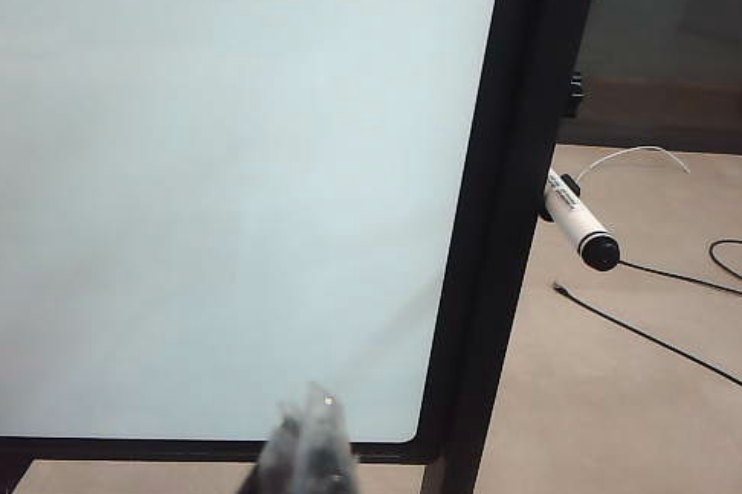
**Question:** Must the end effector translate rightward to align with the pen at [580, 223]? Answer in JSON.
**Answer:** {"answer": true}

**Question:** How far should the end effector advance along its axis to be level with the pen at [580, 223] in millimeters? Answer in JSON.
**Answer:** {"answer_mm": 174}

